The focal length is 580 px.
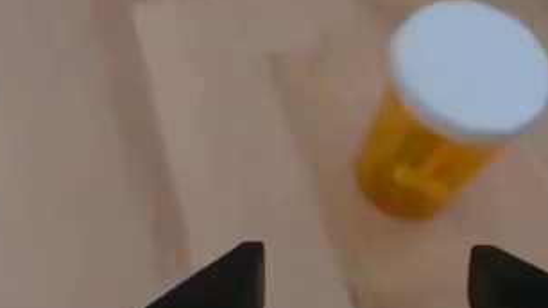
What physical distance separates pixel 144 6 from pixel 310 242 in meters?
0.118

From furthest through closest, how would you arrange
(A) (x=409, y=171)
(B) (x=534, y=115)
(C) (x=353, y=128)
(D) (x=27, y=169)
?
(C) (x=353, y=128), (D) (x=27, y=169), (A) (x=409, y=171), (B) (x=534, y=115)

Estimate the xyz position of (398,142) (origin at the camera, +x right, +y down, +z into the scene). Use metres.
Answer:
(0.037, -0.003, 0.169)

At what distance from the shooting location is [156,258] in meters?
0.191

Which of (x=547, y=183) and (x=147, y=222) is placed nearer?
(x=147, y=222)

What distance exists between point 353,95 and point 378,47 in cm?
2.9

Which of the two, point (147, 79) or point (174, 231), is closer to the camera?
point (174, 231)

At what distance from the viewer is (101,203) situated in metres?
0.198

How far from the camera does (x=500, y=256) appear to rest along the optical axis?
96 millimetres

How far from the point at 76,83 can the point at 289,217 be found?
0.093 meters

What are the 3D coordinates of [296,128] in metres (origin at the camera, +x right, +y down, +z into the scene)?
(0.009, -0.010, 0.221)

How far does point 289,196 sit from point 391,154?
45mm

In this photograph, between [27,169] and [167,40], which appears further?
[167,40]

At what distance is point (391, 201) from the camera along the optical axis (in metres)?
0.198

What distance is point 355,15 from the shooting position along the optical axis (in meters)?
0.251

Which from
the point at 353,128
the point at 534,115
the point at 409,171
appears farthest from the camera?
the point at 353,128

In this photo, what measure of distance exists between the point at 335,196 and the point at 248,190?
0.031 m

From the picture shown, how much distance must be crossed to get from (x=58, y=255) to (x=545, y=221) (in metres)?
0.173

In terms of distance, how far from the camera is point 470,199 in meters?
0.213

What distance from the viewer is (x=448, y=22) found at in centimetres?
16.1

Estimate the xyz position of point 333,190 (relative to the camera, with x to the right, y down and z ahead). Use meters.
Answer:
(0.022, 0.013, 0.209)

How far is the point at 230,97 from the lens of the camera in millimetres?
224

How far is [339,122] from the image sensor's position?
22.4 cm
